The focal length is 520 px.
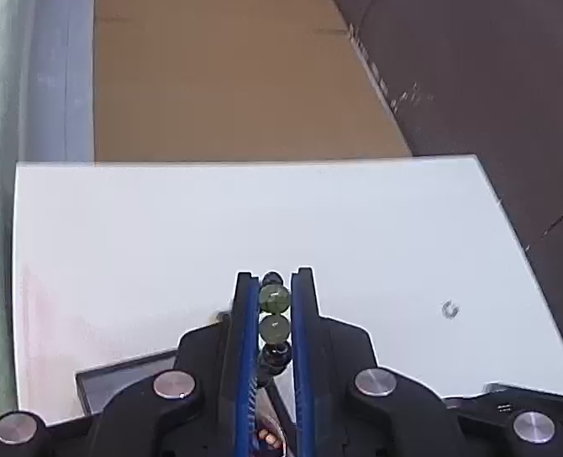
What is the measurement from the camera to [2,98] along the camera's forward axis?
0.409 m

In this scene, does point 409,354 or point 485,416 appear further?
point 409,354

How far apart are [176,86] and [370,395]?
1068 millimetres

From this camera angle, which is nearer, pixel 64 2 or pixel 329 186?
pixel 329 186

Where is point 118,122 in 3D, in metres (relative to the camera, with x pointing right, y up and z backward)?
(-0.321, 0.204, -0.968)

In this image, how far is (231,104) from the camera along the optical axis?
3.562 ft

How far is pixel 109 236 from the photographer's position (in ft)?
1.184

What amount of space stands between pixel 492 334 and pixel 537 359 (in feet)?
0.179

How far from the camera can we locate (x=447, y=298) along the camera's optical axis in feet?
1.397

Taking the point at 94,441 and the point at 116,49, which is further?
the point at 116,49

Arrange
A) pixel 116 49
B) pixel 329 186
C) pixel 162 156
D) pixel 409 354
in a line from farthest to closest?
pixel 116 49, pixel 162 156, pixel 329 186, pixel 409 354

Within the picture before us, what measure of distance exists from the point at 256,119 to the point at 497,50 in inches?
20.42

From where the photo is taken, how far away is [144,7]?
3.828ft

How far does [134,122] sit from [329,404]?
3.203ft

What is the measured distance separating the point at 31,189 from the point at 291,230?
205 millimetres

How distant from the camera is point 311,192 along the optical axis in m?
0.441

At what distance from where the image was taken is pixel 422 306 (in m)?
0.416

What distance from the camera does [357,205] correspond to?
0.449 meters

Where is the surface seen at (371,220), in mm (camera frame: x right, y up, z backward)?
(78, 6, -445)

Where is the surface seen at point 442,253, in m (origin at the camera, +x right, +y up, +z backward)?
(0.144, -0.025, -0.450)

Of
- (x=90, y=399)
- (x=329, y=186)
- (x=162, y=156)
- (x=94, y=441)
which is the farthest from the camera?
(x=162, y=156)

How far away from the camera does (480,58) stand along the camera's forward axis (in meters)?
0.934

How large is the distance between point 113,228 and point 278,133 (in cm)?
75.4
